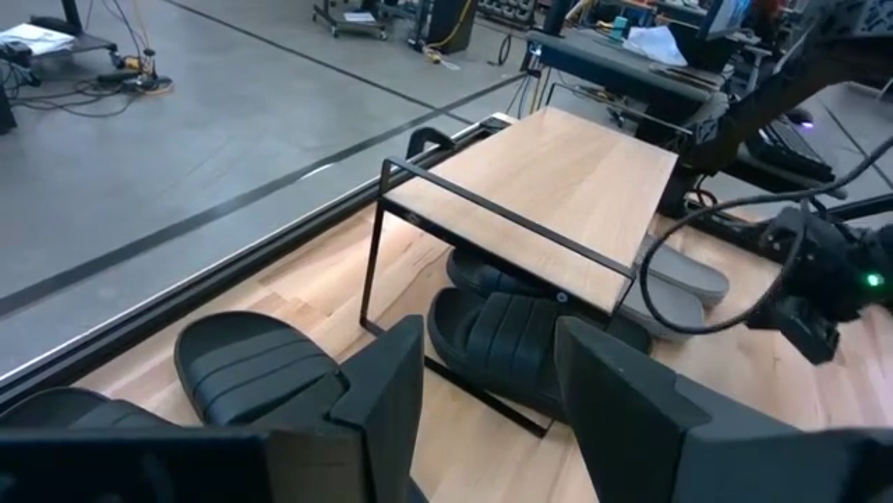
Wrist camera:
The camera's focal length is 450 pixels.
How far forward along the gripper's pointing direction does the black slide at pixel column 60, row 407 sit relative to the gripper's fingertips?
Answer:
Ignoring sideways offset, the black slide at pixel column 60, row 407 is ahead of the fingertips along the gripper's axis by 14.9 centimeters.
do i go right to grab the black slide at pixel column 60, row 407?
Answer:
Nope
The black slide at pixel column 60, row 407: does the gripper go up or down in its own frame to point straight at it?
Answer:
For pointing at the black slide at pixel column 60, row 407, the required vertical shift in gripper coordinates is down.
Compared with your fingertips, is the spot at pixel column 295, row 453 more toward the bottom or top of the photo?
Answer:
The spot at pixel column 295, row 453 is closer to the bottom edge than the fingertips.
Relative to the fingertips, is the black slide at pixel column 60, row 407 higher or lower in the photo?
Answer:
The black slide at pixel column 60, row 407 is lower in the photo.
